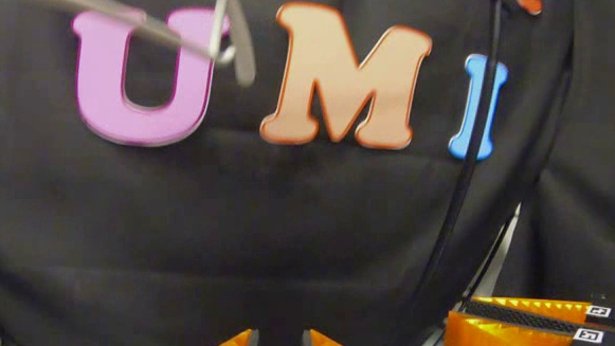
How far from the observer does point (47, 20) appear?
429 mm

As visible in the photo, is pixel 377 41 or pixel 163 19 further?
pixel 377 41

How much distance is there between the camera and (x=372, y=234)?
74.7 centimetres

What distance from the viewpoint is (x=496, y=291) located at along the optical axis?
793 millimetres

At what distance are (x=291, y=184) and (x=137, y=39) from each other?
0.420m

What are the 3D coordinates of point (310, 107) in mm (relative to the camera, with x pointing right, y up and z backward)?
(7, 135, -601)

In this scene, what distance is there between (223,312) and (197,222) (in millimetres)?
268

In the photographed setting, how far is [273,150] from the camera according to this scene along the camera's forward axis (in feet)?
2.017

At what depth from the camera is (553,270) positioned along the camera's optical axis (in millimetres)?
717

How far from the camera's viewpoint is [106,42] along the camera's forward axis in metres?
0.470

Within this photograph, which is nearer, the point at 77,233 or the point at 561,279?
the point at 77,233

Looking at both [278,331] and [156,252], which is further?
[278,331]

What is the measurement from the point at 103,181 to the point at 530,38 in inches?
42.94

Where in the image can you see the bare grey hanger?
(85, 0)

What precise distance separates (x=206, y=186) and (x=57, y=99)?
343 mm

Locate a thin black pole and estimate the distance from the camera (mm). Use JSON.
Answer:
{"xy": [471, 159], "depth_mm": 385}

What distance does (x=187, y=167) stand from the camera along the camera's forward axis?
57.9 centimetres

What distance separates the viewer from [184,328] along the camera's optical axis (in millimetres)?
676

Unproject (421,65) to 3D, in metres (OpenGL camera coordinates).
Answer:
(0.240, 0.258, -0.650)
